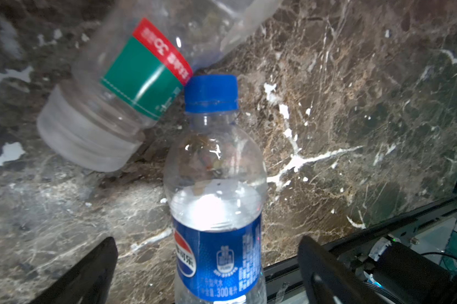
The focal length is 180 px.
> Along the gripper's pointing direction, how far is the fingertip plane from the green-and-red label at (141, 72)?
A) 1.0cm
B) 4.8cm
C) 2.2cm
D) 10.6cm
A
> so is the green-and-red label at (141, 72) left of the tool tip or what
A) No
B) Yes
B
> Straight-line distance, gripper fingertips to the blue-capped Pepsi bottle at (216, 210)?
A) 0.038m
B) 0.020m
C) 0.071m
B
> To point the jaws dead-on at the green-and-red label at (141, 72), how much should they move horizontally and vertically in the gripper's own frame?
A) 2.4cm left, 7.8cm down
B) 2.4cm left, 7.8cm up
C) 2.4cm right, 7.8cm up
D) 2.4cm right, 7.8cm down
B
